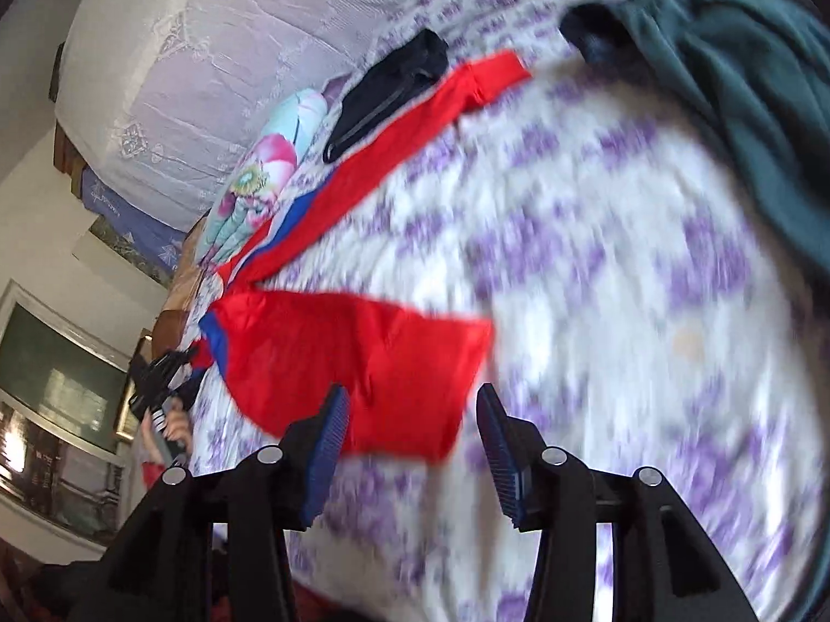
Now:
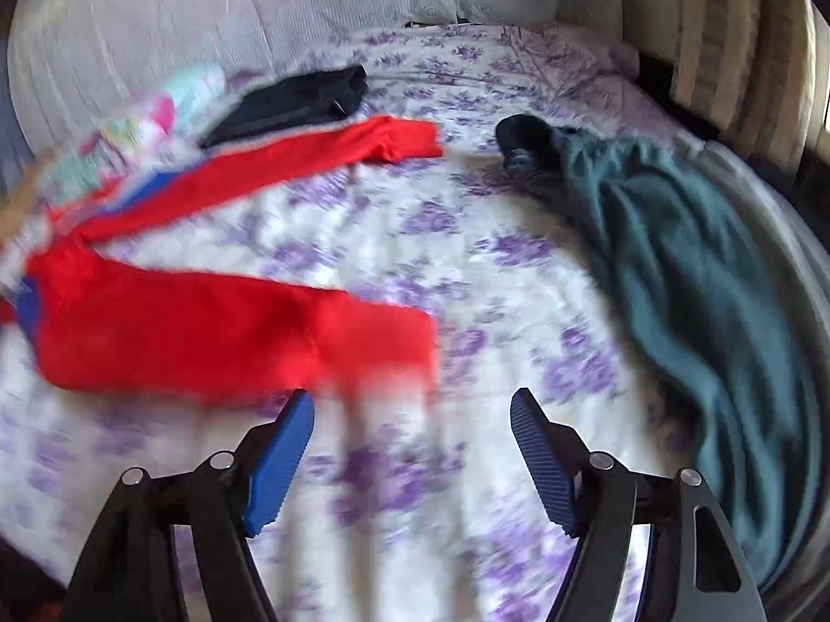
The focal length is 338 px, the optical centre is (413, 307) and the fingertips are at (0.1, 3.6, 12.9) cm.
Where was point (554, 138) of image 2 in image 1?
[614, 13]
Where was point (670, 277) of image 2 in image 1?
[788, 125]
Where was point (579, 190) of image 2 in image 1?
[656, 56]
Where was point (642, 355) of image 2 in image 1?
[780, 235]
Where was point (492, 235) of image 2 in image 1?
[594, 137]
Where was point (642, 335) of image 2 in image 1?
[774, 209]
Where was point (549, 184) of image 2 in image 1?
[635, 62]
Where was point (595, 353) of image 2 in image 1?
[724, 246]
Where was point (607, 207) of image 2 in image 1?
[692, 64]
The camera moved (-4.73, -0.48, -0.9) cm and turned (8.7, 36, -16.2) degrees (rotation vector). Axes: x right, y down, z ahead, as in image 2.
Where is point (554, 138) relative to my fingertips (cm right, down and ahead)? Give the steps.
Match in image 1: (614, 13)
Lens distortion: too large to triangulate
Depth ≈ 25.1 cm
Right of the camera ≈ 12.4 cm
Down from the camera ≈ -14.8 cm
Offset = (right, down, depth) - fingertips = (12.4, -14.8, 25.1) - (0.1, 3.6, 12.9) = (12.3, -18.4, 12.2) cm
Would the fingertips close on that exact spot? no
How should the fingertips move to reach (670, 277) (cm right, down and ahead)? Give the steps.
Match in image 1: (788, 125)
Lens distortion: too large to triangulate
Depth ≈ 16.7 cm
Right of the camera ≈ 16.2 cm
Down from the camera ≈ -1.9 cm
Offset = (right, down, depth) - fingertips = (16.2, -1.9, 16.7) - (0.1, 3.6, 12.9) = (16.1, -5.5, 3.8) cm
Would the fingertips close on that exact spot? no
